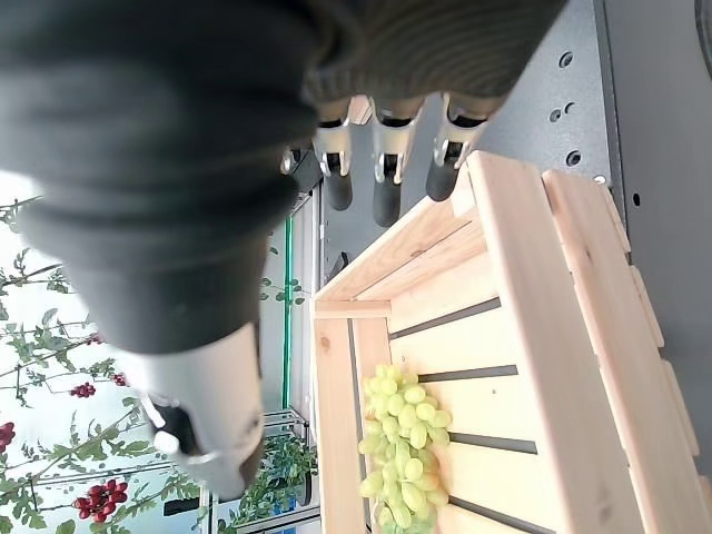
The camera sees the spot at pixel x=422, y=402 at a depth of 39.2 centimeters.
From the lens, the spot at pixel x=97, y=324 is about 6.1 centimeters away.
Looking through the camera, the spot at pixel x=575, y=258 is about 20.6 centimeters away.
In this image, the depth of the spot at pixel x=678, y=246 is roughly 24.6 centimeters.
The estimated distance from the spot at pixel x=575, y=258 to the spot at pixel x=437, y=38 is 18.8 centimeters.
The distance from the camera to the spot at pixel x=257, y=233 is 5.7 centimeters.
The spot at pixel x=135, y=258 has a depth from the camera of 5.2 centimeters.
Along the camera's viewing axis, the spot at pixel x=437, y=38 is 6.5 centimeters out.
